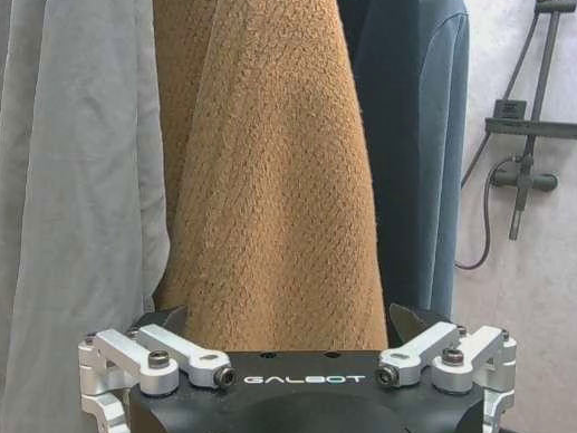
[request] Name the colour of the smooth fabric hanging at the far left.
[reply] Grey
[request] What depth does the camera see the spot at (74, 407) at?
[reply] The spot at (74, 407) has a depth from the camera of 16.5 centimetres.
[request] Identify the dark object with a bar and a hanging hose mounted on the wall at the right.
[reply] It is a shower fixture with a hose.
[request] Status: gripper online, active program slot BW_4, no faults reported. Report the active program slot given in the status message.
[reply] BW_4
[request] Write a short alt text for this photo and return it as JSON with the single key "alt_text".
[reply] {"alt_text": "A robot gripper facing a row of hanging fabric items, with a dark shower fixture on the wall to the right"}
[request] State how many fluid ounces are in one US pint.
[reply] There are 16 US fluid ounces in one US pint.
